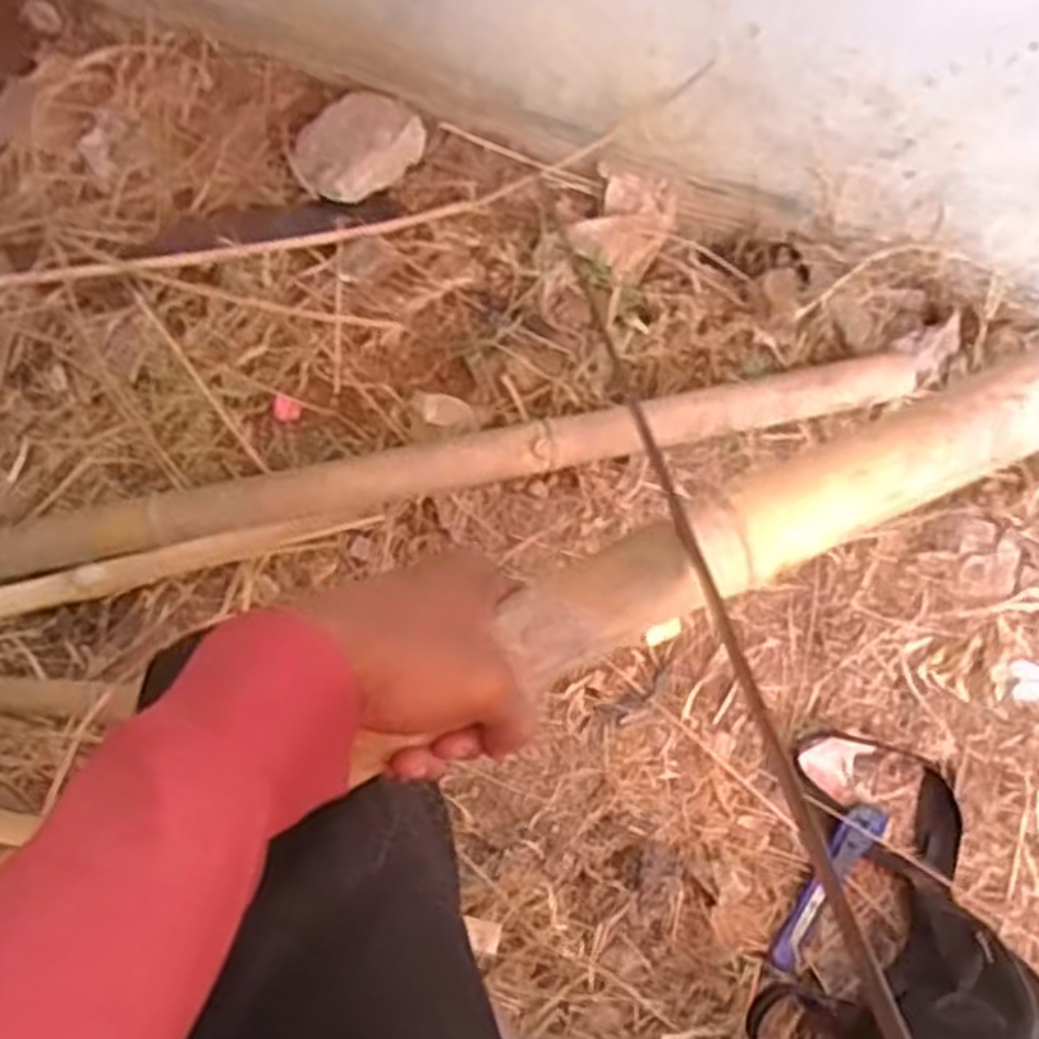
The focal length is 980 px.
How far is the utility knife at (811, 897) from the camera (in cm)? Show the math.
Edges: (875, 804), (771, 968)
Physical size parallel to the image plane ≈ 14.6 cm
Apparent size = √((875 − 771)² + (968 − 804)²) = 194 px
Distance from the camera = focal length × physical size ÷ apparent size = 980 × 14.6 ÷ 194 = 73.8 cm
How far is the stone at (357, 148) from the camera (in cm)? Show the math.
Edges: (310, 193), (404, 103)
Physical size parallel to the image plane ≈ 11.5 cm
Apparent size = √((404 − 310)² + (193 − 103)²) = 130 px
Distance from the camera = focal length × physical size ÷ apparent size = 980 × 11.5 ÷ 130 = 86.7 cm
